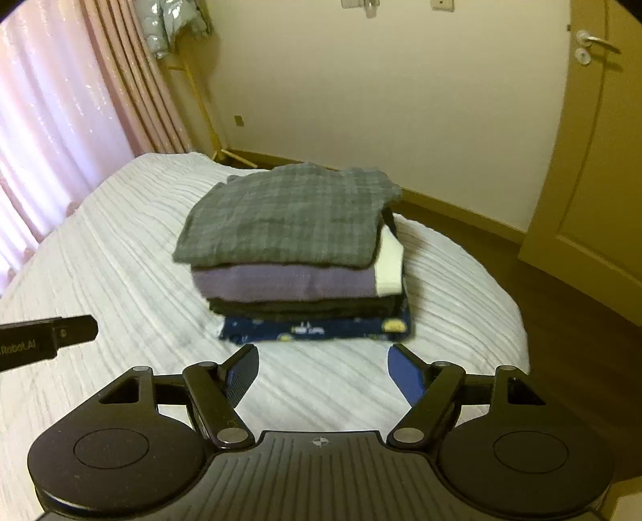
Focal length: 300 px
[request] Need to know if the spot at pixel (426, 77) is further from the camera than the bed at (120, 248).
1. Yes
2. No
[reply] 1
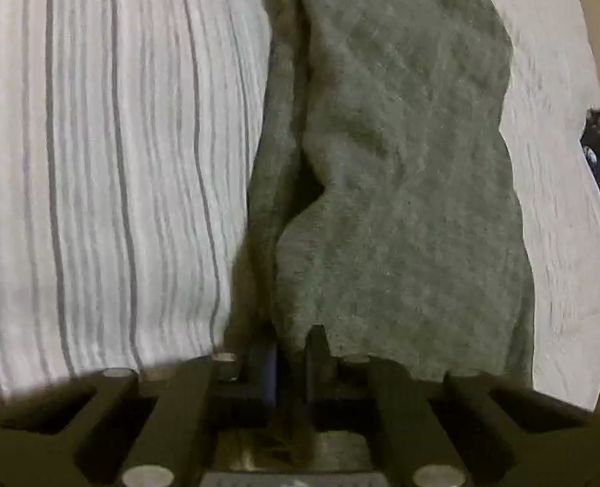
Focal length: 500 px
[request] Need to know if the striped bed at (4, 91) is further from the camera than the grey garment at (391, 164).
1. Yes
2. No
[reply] 2
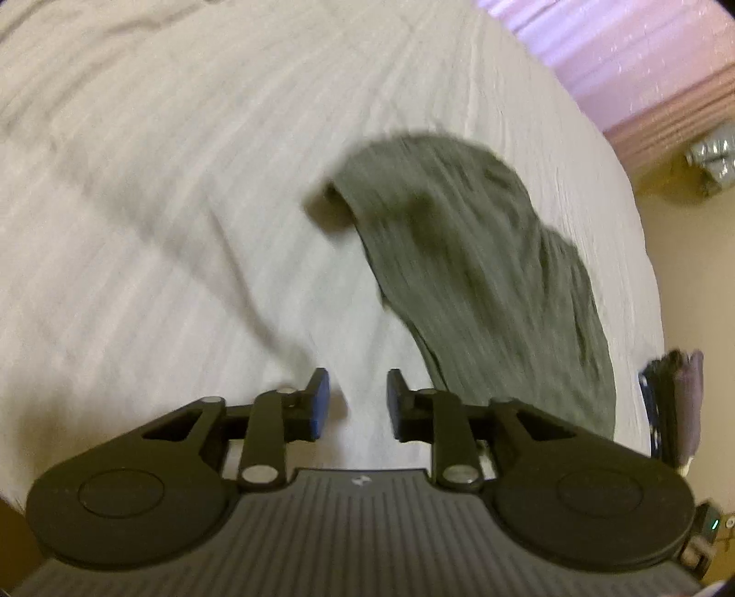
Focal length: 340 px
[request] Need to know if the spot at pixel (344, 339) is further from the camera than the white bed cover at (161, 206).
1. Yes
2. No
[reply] 1
